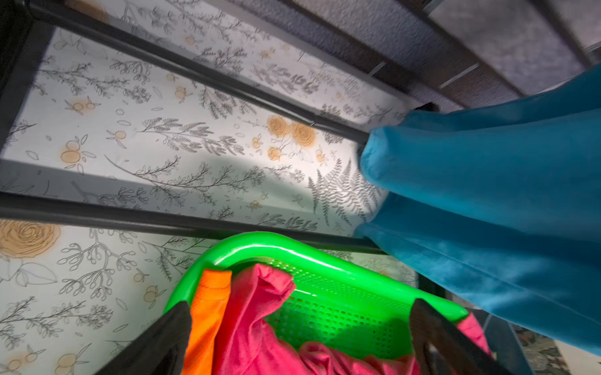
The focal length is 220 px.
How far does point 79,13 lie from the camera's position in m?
0.19

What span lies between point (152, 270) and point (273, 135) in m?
0.20

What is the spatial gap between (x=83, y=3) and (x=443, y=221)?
465mm

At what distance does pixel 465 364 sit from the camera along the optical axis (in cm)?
6.6

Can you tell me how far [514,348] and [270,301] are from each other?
474 mm

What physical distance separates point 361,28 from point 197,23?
0.25 m

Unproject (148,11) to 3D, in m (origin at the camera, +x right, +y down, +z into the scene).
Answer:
(-0.175, -0.191, 0.252)

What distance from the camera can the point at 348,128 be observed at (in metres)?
0.34

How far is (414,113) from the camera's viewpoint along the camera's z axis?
42.5cm

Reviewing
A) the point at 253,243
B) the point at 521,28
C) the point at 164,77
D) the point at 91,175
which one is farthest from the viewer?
the point at 521,28

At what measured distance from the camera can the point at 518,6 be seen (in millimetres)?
318

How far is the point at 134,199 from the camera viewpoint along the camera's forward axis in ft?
0.72

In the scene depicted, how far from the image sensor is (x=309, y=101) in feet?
1.13

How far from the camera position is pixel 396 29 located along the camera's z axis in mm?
360

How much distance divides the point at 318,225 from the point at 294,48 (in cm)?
25.7

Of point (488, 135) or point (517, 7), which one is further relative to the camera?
point (517, 7)

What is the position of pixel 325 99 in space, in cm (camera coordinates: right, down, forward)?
(4.1, -13.3, 35.9)

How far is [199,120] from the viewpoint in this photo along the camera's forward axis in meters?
0.26

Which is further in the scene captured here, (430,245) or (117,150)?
(430,245)

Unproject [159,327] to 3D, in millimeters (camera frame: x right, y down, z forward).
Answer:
(-48, 45, 77)

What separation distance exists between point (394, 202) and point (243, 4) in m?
0.37

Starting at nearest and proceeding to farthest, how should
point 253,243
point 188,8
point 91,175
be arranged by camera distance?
point 253,243, point 91,175, point 188,8

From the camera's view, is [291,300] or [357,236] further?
[357,236]
